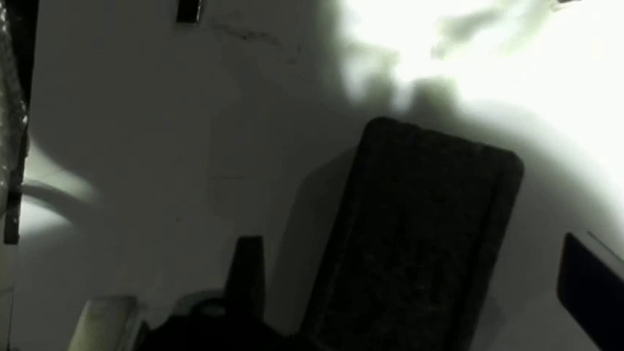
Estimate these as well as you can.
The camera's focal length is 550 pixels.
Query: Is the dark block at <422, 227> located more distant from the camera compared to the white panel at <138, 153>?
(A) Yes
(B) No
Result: (B) No
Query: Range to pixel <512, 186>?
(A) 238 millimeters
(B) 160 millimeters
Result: (B) 160 millimeters
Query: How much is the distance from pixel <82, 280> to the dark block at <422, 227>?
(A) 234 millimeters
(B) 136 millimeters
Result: (B) 136 millimeters
